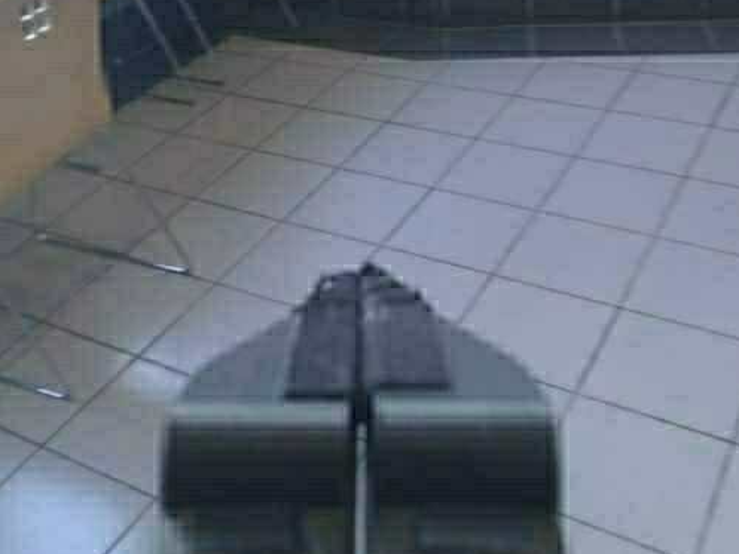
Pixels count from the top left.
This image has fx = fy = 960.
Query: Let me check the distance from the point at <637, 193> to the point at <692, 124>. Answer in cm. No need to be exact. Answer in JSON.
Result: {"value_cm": 33}
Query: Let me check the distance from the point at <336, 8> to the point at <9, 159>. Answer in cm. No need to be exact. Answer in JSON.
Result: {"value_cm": 154}
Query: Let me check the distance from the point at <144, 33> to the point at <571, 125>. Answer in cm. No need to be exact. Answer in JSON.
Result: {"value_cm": 134}
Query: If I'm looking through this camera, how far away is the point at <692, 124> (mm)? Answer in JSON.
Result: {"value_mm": 2260}
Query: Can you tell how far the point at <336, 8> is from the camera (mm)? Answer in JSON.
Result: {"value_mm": 2934}
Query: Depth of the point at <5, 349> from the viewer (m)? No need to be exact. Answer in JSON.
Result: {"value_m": 1.92}
